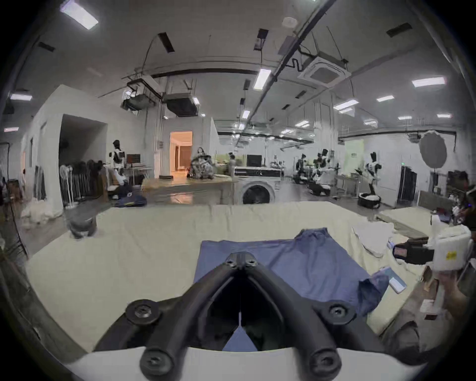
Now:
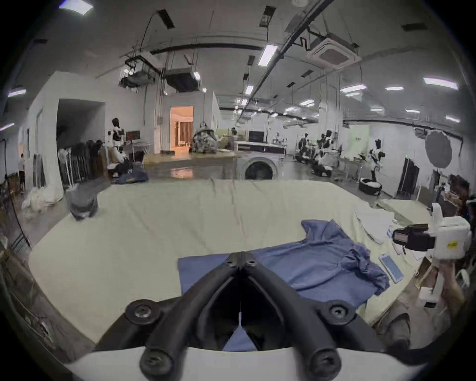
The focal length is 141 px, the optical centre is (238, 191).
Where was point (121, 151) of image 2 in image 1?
[121, 173]
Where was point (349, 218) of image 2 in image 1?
[347, 236]
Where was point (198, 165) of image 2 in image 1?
[196, 191]
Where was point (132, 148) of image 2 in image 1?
[132, 171]
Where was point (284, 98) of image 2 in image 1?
[279, 121]
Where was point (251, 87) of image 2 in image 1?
[248, 111]
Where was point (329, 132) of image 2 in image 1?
[325, 150]
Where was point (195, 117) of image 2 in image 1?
[194, 142]
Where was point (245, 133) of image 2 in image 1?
[243, 158]
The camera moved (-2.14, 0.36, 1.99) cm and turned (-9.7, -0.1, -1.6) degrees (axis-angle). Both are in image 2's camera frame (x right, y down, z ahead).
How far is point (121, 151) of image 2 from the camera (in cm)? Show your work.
Match in image 1: (121, 173)
Lens distortion: too large to triangulate
Depth ~ 274.6 cm
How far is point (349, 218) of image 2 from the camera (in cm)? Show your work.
Match in image 1: (347, 236)
Lens distortion: too large to triangulate
Depth ~ 60.3 cm
